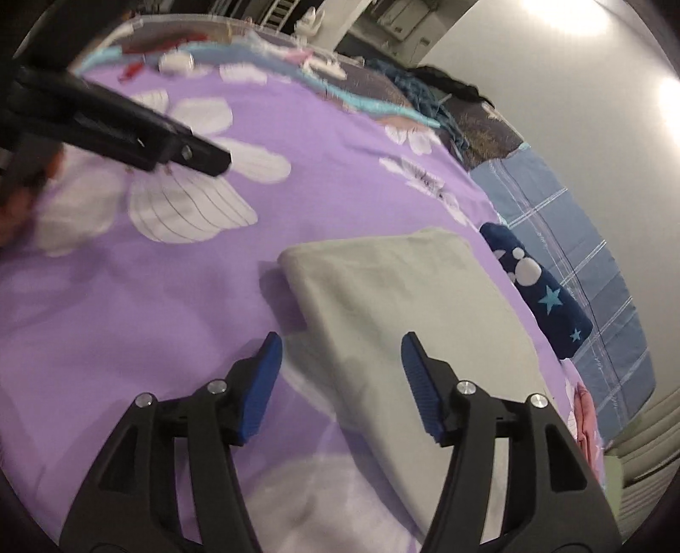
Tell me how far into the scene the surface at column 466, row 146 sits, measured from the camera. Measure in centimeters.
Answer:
100.8 cm.
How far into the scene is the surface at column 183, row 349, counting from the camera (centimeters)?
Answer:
9.4 cm.
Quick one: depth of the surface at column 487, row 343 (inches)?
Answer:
8.1 in.
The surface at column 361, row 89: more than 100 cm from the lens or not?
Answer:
No.
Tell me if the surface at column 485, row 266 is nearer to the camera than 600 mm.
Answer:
Yes.
